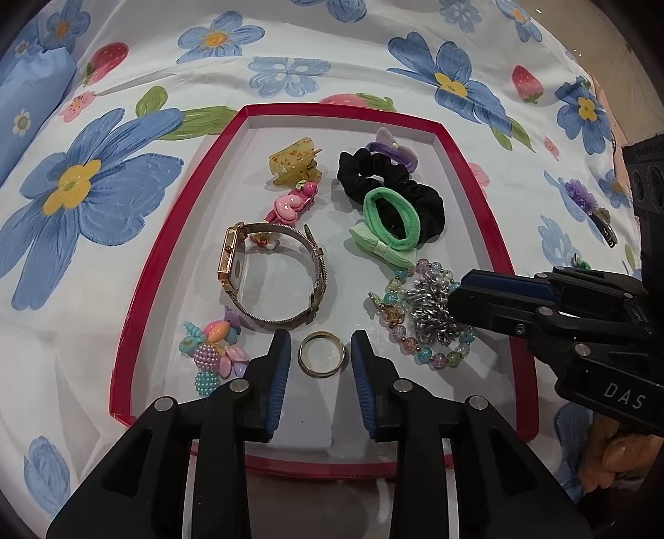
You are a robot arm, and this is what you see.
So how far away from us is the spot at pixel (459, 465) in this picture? 5.0 centimetres.
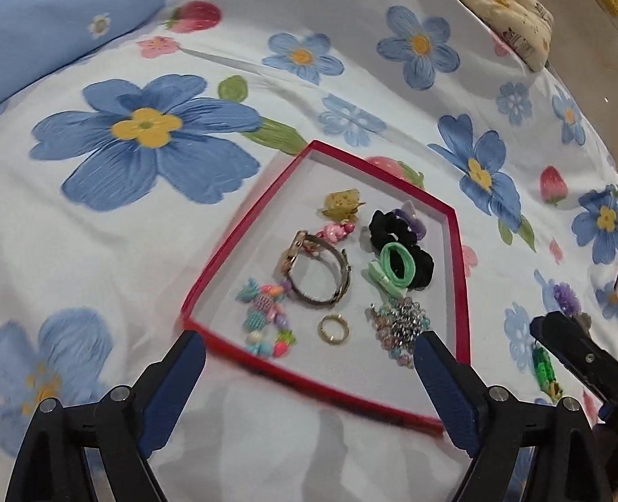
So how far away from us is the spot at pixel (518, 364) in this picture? 26.2 centimetres.
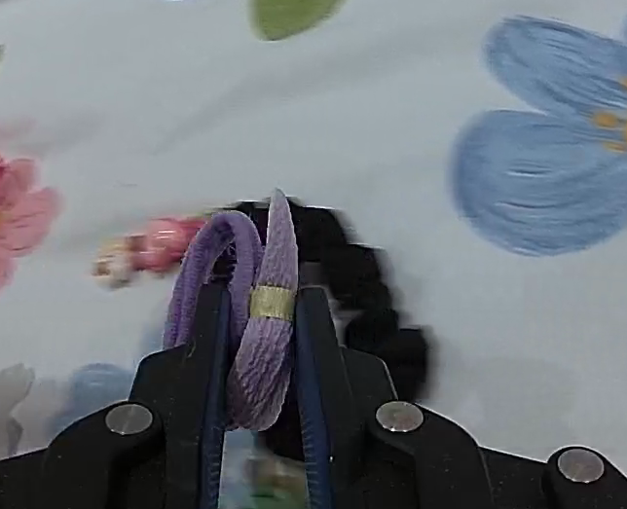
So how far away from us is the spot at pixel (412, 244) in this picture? 19.8 centimetres.
